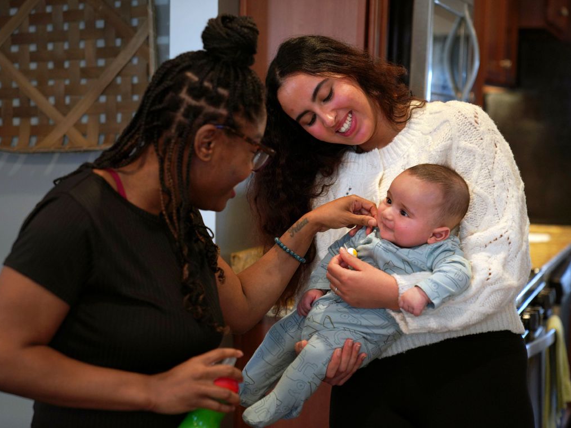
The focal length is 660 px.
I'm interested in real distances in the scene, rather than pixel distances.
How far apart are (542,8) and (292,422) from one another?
3063 mm

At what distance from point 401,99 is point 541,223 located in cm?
321

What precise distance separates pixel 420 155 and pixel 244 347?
105 centimetres

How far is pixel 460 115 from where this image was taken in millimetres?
1538

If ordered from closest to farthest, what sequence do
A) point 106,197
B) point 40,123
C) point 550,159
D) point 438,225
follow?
point 106,197 < point 438,225 < point 40,123 < point 550,159

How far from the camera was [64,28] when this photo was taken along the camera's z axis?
223cm

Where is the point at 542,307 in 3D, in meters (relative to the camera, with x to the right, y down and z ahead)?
(0.98, 0.36, 2.52)

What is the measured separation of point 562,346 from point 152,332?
211 centimetres

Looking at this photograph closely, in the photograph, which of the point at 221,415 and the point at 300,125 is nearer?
the point at 221,415

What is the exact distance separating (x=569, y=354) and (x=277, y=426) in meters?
2.09

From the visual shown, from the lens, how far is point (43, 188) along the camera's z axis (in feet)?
7.80

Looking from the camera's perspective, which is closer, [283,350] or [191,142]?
[191,142]

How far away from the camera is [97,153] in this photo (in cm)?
229

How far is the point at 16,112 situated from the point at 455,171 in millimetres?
1574

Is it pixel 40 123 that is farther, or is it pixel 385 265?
pixel 40 123

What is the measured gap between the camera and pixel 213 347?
1.19 metres

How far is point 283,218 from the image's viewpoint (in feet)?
5.51

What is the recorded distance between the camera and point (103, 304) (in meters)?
1.05

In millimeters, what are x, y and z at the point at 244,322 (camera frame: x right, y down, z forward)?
(-91, 243, 1474)

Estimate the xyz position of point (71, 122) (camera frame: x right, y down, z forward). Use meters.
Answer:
(-0.73, -0.31, 2.25)

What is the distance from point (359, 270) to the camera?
1.41m

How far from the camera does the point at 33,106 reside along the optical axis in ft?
7.49

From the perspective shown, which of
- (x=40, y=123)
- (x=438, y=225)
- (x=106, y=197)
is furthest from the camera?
(x=40, y=123)
